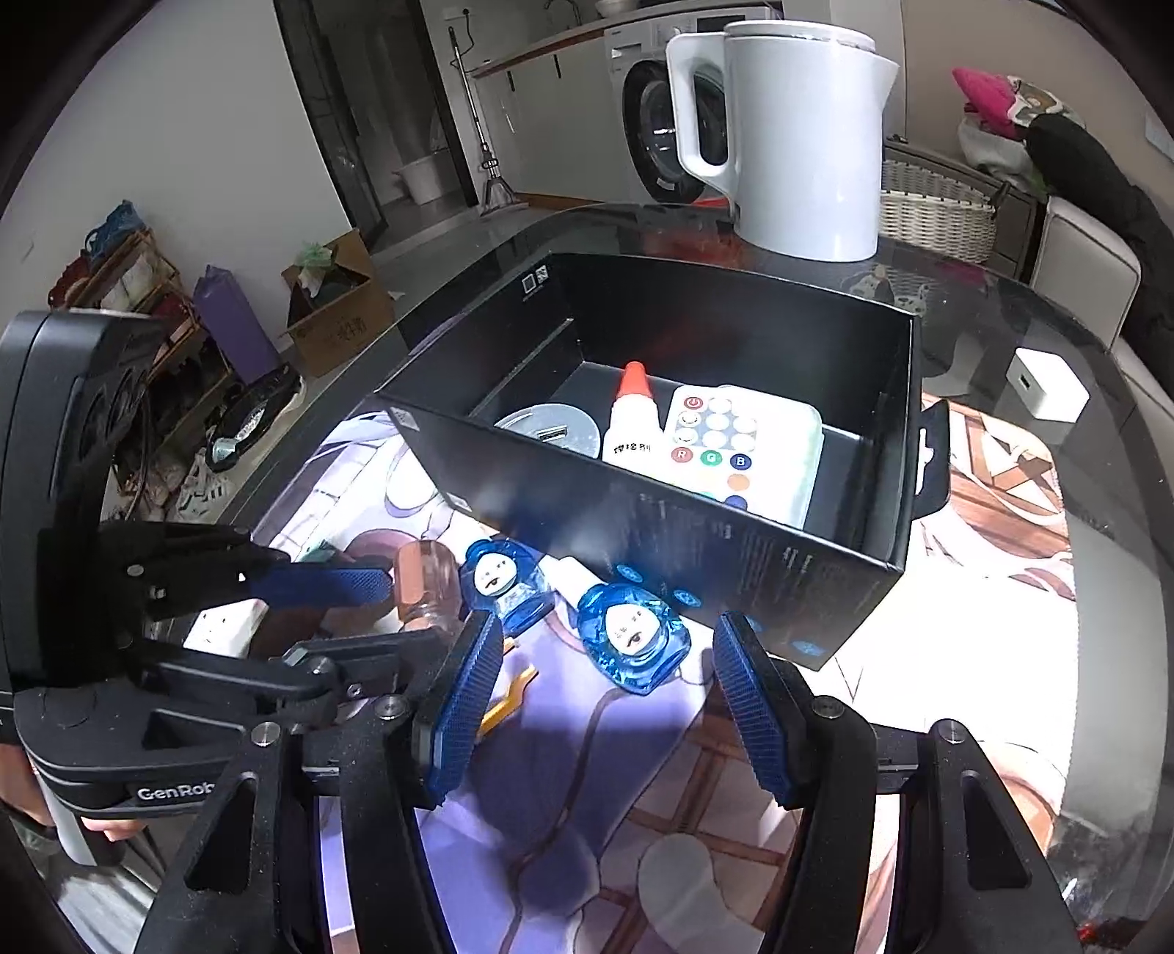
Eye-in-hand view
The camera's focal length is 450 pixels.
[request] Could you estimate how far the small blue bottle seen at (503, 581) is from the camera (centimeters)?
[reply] 15.7 cm
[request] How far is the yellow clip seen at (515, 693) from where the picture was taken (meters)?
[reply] 0.145 m
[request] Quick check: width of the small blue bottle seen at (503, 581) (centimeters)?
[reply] 3.2 cm
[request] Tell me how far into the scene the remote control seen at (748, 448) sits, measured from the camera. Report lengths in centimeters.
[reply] 16.4 cm
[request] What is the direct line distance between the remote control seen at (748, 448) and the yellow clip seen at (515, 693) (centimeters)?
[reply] 12.3 cm
